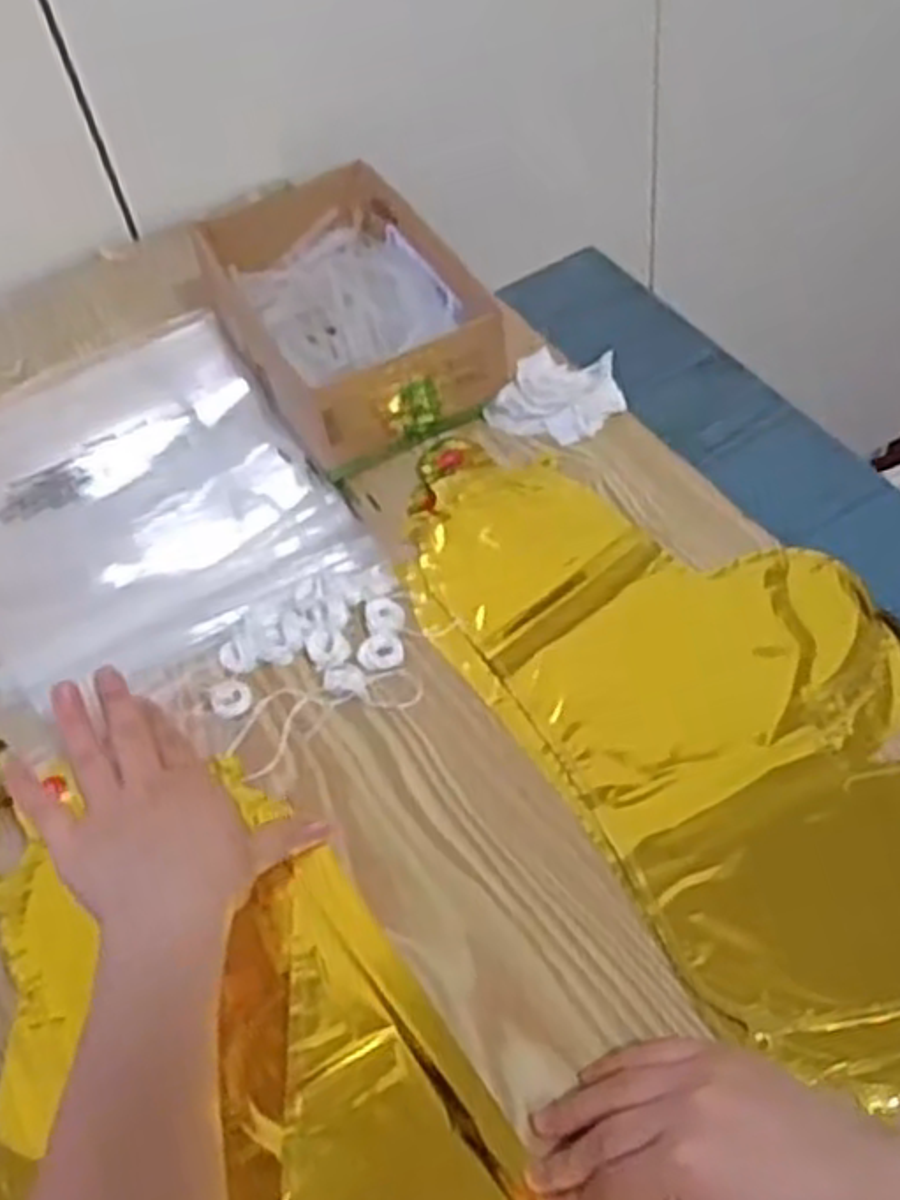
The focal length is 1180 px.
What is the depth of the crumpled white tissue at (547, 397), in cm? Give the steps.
Edge pixels: (486, 409), (627, 409)
True size ≈ 8.5 cm
Apparent size = 627 - 486 = 141 px
Depth = focal length * true size / apparent size = 1180 * 8.5 / 141 = 71.1 cm
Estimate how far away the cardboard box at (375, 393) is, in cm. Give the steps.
Edge pixels: (274, 189), (440, 434)
True size ≈ 17.9 cm
Apparent size = sqrt((440 - 274)^2 + (434 - 189)^2) = 296 px
Depth = focal length * true size / apparent size = 1180 * 17.9 / 296 = 71.4 cm
